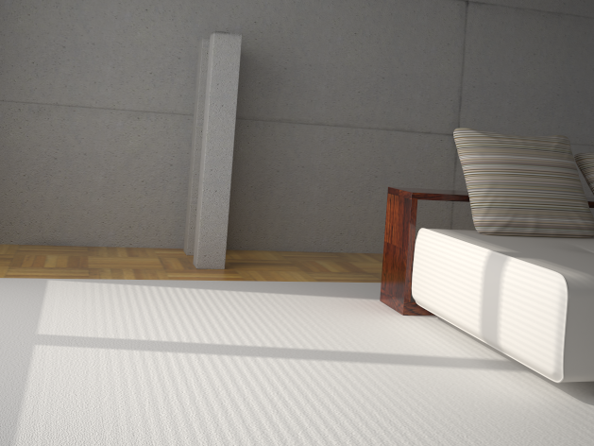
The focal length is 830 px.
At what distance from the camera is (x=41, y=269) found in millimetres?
5673

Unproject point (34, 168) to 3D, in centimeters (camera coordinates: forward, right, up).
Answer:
(661, -201, 43)

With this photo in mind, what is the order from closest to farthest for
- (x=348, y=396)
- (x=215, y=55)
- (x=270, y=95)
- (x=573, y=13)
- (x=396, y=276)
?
1. (x=348, y=396)
2. (x=396, y=276)
3. (x=215, y=55)
4. (x=270, y=95)
5. (x=573, y=13)

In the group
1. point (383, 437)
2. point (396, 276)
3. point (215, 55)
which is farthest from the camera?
point (215, 55)

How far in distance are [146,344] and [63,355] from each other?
0.39m

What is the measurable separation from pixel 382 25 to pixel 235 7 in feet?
4.27

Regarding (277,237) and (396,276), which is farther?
(277,237)

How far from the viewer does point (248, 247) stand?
710 centimetres

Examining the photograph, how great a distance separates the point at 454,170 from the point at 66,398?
16.3 ft

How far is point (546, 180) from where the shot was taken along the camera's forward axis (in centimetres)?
477

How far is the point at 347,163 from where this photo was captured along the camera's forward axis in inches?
284

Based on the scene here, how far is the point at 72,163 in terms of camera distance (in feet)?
21.9

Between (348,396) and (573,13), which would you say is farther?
(573,13)

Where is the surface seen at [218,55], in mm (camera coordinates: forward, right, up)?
(5891, -557, 1187)

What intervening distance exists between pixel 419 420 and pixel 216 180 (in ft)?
10.5

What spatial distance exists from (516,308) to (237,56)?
121 inches

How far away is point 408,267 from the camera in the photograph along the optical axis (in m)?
4.88

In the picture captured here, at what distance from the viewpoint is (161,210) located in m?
6.88

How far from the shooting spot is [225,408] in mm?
3162

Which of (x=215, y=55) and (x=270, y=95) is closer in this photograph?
(x=215, y=55)

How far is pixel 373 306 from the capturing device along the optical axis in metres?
5.11

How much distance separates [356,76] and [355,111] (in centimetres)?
30

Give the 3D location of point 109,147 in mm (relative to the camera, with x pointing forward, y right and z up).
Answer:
(6723, -1481, 601)
